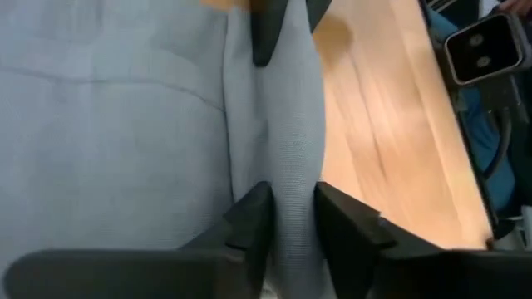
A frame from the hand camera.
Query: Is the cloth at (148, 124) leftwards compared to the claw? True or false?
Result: true
